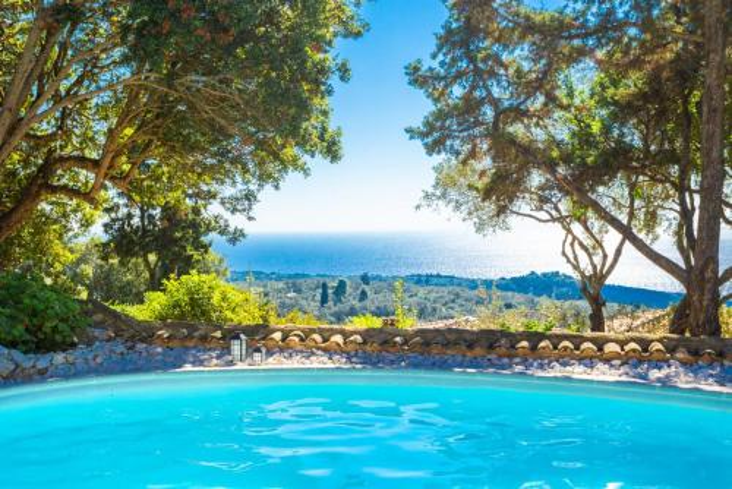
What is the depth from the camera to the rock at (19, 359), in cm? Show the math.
Opposite edges: (10, 356), (33, 360)
True size across the line of sight: about 30.8 cm
Size in pixels = sqrt((33 - 10)^2 + (360 - 356)^2) = 23 px
Focal length: about 690 px
Distance = focal length * true size / size in pixels = 690 * 30.8 / 23 = 924.0 cm
